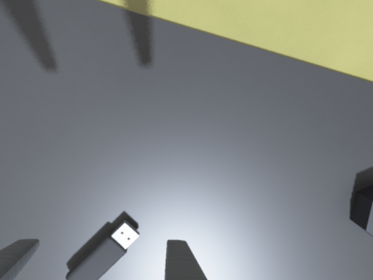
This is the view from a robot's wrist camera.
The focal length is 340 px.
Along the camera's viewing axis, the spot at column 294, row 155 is 21 cm out.
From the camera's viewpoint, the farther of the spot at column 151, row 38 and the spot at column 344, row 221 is the spot at column 344, row 221.
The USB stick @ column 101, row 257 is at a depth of 20 cm.
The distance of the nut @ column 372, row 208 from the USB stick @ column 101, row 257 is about 16 cm.
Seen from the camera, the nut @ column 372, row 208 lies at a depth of 20 cm.
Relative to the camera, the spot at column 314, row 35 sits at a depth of 20 cm.
